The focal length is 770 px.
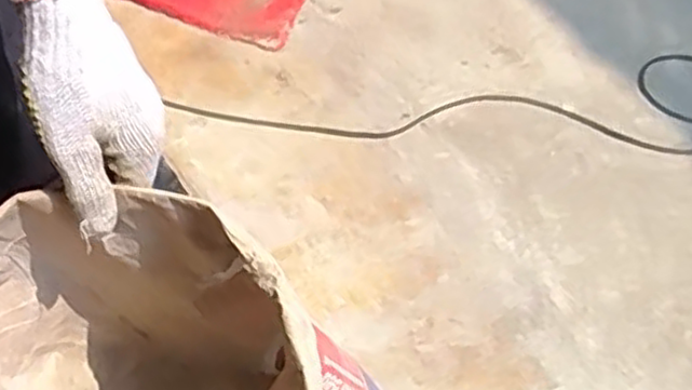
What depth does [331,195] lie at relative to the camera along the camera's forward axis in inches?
46.14

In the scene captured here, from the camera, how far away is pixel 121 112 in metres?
0.436

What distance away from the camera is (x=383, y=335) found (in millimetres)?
1042

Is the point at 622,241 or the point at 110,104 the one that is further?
the point at 622,241

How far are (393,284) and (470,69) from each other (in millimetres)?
486

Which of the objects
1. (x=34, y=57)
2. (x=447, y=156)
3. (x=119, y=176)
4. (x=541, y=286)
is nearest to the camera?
(x=34, y=57)

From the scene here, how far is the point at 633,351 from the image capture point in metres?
1.119

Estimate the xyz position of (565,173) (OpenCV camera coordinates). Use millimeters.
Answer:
(348, -27, 1329)

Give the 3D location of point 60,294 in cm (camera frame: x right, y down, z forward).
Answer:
(-23.4, 8.1, 60.2)

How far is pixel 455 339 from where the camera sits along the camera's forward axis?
3.506 ft

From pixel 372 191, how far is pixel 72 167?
78.2 centimetres

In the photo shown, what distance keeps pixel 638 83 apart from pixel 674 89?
57 mm

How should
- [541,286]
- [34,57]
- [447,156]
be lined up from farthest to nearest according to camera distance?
[447,156]
[541,286]
[34,57]

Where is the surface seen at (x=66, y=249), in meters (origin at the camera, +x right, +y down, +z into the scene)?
(-0.196, 0.037, 0.517)

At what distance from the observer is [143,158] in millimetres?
451

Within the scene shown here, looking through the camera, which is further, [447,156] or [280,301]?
[447,156]

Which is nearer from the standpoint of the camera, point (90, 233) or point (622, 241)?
point (90, 233)

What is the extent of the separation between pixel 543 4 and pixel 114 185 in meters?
1.260

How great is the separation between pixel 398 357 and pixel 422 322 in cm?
7.4

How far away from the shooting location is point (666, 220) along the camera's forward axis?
1267 mm

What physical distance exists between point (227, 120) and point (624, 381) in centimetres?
68.7

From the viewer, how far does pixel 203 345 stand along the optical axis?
28.49 inches

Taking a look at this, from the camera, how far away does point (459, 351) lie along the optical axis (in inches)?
41.56
